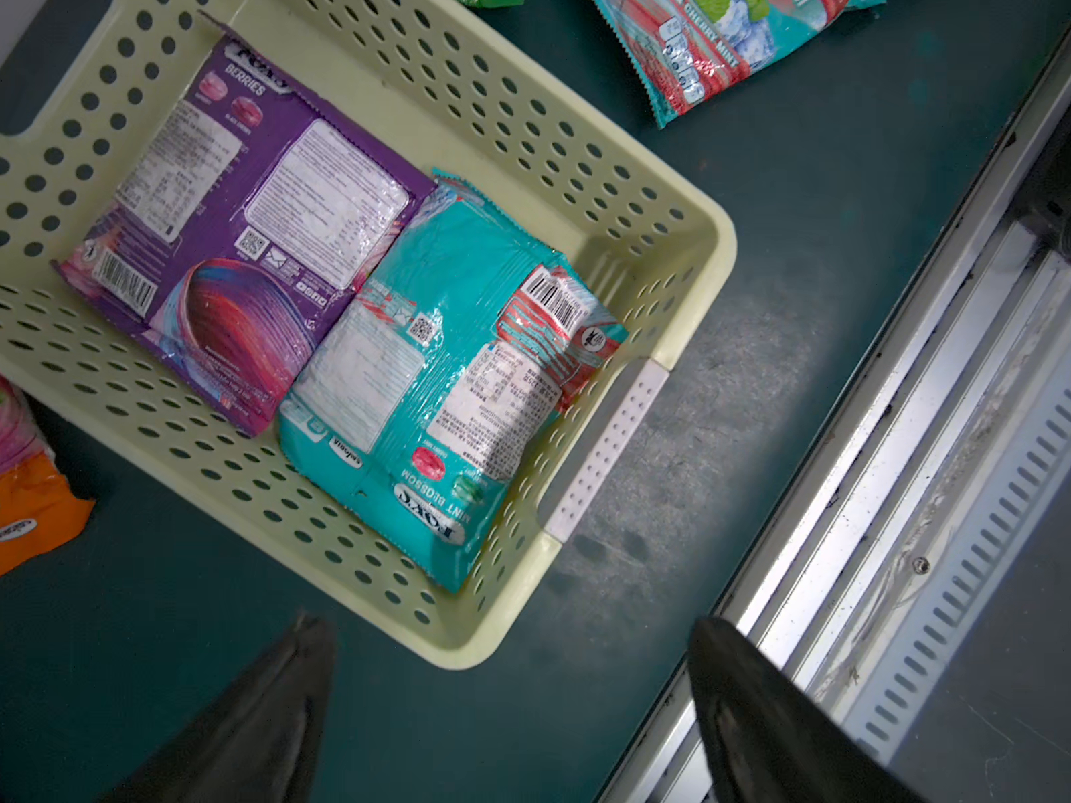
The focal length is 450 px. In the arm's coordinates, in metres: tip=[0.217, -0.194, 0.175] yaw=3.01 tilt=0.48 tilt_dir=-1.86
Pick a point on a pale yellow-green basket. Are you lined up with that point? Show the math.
Pale yellow-green basket: pixel (414, 68)
Spot straight below the gripper: (492, 499)
Error right in the image ≈ -0.037 m
Error up in the image ≈ 0.200 m
Image right, in the arm's axes = (cos(yaw), sin(yaw)) = (cos(3.01), sin(3.01)) = (-0.991, 0.131)
Image up, in the arm's axes = (-sin(yaw), cos(yaw)) = (-0.131, -0.991)
Move = error right × image right + error up × image up = -0.037 × (-0.991, 0.131) + 0.200 × (-0.131, -0.991) = (0.010, -0.203) m
Target = tip + move = (0.217, -0.194) + (0.010, -0.203) = (0.227, -0.397) m
Distance to move = √(0.010² + (-0.203)²) = 0.203 m
Lined up (within 0.02 m)? 0.203 ≥ 0.02, so no
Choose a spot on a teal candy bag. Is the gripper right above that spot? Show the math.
Teal candy bag: pixel (472, 338)
Spot straight below the gripper: (492, 499)
Error right in the image ≈ -0.009 m
Error up in the image ≈ 0.074 m
Image right, in the arm's axes = (cos(yaw), sin(yaw)) = (cos(3.01), sin(3.01)) = (-0.991, 0.131)
Image up, in the arm's axes = (-sin(yaw), cos(yaw)) = (-0.131, -0.991)
Move = error right × image right + error up × image up = -0.009 × (-0.991, 0.131) + 0.074 × (-0.131, -0.991) = (-0.001, -0.075) m
Target = tip + move = (0.217, -0.194) + (-0.001, -0.075) = (0.216, -0.269) m
Distance to move = √((-0.001)² + (-0.075)²) = 0.075 m
Lined up (within 0.02 m)? 0.075 ≥ 0.02, so no
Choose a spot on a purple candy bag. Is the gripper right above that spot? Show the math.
Purple candy bag: pixel (266, 202)
Spot straight below the gripper: (492, 499)
Error right in the image ≈ -0.110 m
Error up in the image ≈ 0.139 m
Image right, in the arm's axes = (cos(yaw), sin(yaw)) = (cos(3.01), sin(3.01)) = (-0.991, 0.131)
Image up, in the arm's axes = (-sin(yaw), cos(yaw)) = (-0.131, -0.991)
Move = error right × image right + error up × image up = -0.110 × (-0.991, 0.131) + 0.139 × (-0.131, -0.991) = (0.091, -0.152) m
Target = tip + move = (0.217, -0.194) + (0.091, -0.152) = (0.308, -0.346) m
Distance to move = √(0.091² + (-0.152)²) = 0.177 m
Lined up (within 0.02 m)? 0.177 ≥ 0.02, so no
